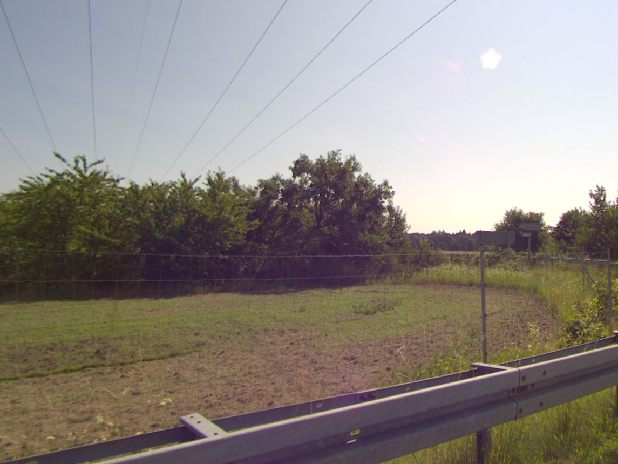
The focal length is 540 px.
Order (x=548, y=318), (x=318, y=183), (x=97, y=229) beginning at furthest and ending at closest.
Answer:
1. (x=318, y=183)
2. (x=97, y=229)
3. (x=548, y=318)

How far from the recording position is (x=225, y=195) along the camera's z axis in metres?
26.9

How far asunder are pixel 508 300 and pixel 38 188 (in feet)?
65.9

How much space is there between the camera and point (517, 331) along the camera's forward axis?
1358 cm

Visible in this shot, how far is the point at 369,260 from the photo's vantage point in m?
33.7

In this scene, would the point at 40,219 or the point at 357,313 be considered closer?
the point at 357,313

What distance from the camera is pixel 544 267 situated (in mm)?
29270

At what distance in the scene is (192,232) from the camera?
2791 cm

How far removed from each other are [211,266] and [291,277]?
4.51 meters

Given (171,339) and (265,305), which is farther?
(265,305)

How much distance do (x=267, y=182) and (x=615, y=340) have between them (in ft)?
81.2

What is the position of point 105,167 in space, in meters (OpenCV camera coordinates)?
(-9.61, -2.94, 26.83)

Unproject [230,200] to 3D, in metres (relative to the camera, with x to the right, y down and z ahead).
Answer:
(-3.70, -1.43, 26.18)

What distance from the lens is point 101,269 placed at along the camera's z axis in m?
25.7

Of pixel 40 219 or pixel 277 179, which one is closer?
pixel 40 219

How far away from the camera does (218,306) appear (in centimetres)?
1997

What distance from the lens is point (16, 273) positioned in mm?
26949

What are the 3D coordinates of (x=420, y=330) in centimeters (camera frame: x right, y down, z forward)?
(298, 252, 1403)

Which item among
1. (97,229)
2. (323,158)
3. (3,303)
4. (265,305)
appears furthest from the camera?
(323,158)

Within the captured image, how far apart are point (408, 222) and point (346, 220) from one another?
8.70 m

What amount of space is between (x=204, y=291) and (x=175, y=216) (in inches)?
144

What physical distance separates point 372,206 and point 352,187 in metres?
1.71

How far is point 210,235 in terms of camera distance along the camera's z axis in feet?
91.6
